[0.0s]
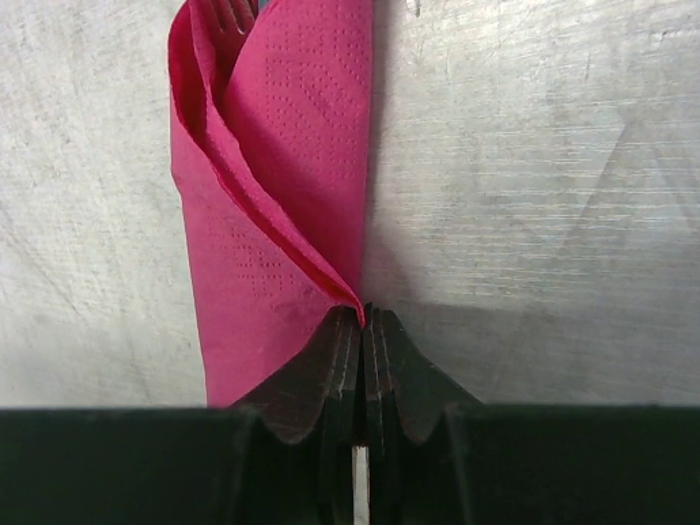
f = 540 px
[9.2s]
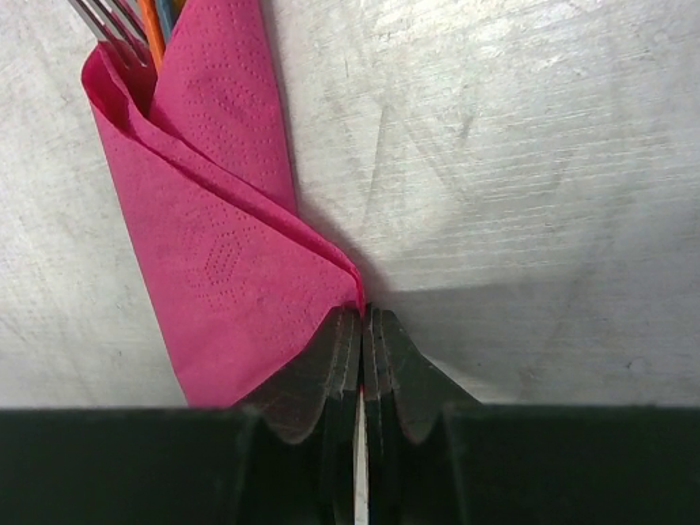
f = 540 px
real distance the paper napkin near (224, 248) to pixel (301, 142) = 3.9 centimeters
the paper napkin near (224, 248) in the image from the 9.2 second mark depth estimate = 15.7 centimeters
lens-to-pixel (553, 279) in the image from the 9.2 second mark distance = 12.0 centimeters
